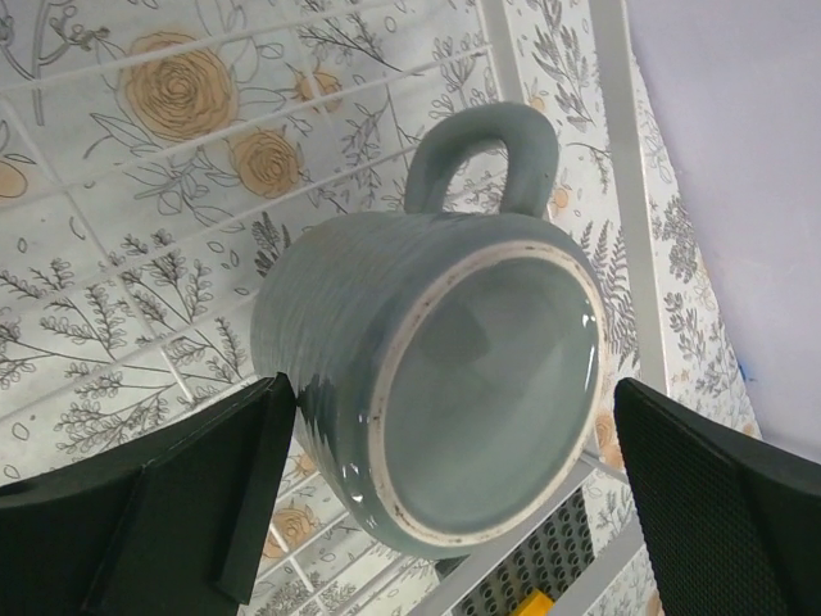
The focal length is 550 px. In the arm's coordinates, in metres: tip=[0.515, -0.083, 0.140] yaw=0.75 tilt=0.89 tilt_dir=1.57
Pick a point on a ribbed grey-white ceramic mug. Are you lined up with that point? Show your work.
Ribbed grey-white ceramic mug: pixel (426, 321)
Spot straight below the gripper: (268, 298)
Gap right in the picture ~ -0.014 m, ignoring height (the point only appears right of the landing spot because of the viewpoint)
Gap up in the picture ~ 0.021 m, ignoring height (the point only appears below the landing spot because of the viewpoint)
Picture right, in the arm's axes = (cos(yaw), sin(yaw)) = (cos(0.75), sin(0.75)) = (0.732, 0.682)
Picture up, in the arm's axes = (-sin(yaw), cos(yaw)) = (-0.682, 0.732)
Move = gap right * picture right + gap up * picture up = -0.014 * (0.732, 0.682) + 0.021 * (-0.682, 0.732) = (-0.025, 0.006) m
Goal = tip + move = (0.515, -0.083) + (-0.025, 0.006) = (0.490, -0.077) m
Length of the move = sqrt((-0.025)**2 + 0.006**2) = 0.026 m
Lined up (within 0.02 m)? 0.026 >= 0.02, so no
